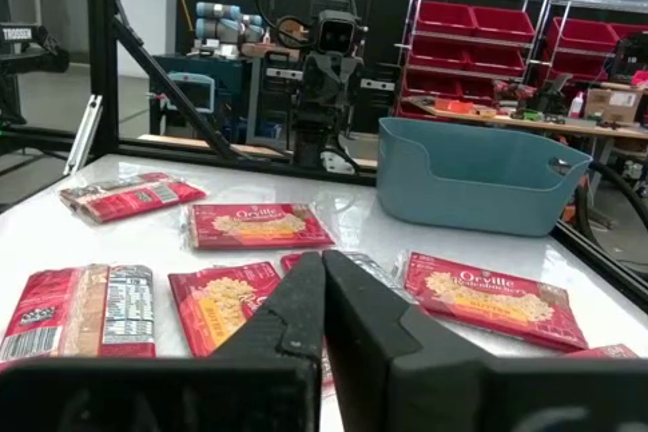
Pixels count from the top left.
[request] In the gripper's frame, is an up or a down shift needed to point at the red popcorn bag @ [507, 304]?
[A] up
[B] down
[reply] B
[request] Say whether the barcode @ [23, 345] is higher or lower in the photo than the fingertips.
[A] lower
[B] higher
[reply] A
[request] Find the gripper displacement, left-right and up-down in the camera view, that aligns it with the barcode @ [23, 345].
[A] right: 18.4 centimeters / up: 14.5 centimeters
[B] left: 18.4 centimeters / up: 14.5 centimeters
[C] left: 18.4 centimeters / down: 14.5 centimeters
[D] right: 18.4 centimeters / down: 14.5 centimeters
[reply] C
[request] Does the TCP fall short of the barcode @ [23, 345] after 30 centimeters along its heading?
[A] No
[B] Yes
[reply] A
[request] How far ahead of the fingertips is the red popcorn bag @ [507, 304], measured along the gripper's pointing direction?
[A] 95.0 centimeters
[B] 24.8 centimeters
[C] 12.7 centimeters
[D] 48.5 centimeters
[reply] B
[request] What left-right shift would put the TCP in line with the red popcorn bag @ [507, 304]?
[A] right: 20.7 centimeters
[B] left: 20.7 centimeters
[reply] A
